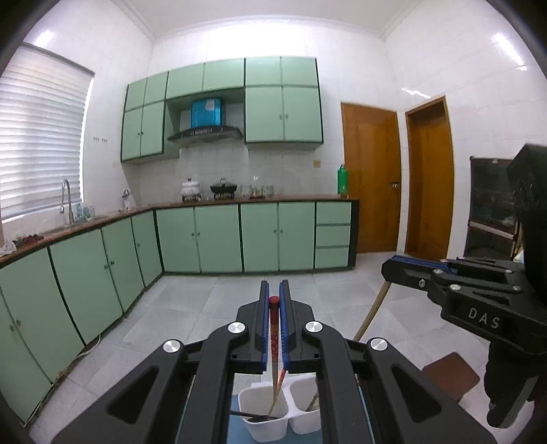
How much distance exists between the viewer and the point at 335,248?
2.061 m

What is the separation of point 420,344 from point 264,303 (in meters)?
1.422

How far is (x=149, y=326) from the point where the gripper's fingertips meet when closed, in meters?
1.560

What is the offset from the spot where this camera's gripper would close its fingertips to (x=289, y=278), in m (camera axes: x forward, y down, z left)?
(1.895, 0.423, -0.162)

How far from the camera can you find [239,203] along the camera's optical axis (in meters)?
1.949

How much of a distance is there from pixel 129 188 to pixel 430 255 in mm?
3848

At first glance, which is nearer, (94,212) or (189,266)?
(94,212)

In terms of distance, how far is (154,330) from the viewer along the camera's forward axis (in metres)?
1.193

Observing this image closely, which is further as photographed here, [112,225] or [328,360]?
[112,225]

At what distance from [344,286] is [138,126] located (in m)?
2.765

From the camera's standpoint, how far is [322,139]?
190.0 cm

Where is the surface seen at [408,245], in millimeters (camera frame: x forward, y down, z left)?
(2477, 177, -1883)

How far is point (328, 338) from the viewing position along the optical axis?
7.1cm

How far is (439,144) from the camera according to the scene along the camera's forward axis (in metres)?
1.737

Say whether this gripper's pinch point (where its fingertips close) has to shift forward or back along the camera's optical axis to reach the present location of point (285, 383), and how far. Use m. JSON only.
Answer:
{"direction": "forward", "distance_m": 0.144}

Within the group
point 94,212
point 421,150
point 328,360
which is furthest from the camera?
point 421,150

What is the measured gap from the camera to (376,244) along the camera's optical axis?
263.1 cm

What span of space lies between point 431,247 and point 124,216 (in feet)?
10.801

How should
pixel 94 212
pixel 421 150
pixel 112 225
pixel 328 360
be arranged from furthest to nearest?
pixel 421 150
pixel 94 212
pixel 112 225
pixel 328 360

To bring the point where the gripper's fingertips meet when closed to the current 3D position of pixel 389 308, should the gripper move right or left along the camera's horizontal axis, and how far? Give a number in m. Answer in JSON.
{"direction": "right", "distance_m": 0.919}

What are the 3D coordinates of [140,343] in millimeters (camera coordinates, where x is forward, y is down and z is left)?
(1032, 732, 872)

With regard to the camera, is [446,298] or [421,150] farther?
[421,150]

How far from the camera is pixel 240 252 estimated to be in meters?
2.065

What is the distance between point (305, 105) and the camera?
71.35 inches

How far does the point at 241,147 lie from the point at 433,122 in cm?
243.2

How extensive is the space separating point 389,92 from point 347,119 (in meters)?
0.902

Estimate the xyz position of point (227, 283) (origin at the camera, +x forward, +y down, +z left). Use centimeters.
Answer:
(196.3, 49.8, 43.7)
